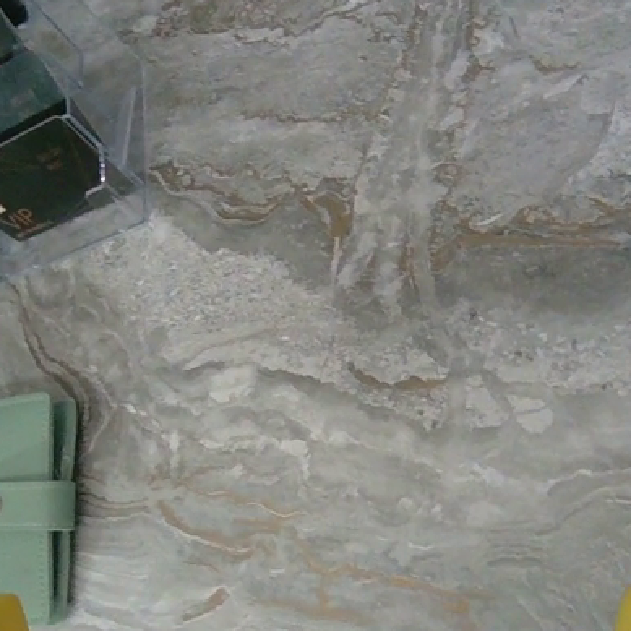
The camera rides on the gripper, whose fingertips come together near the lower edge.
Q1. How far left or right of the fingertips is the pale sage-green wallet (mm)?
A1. 138 mm to the left

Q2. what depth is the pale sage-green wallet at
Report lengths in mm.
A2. Around 283 mm

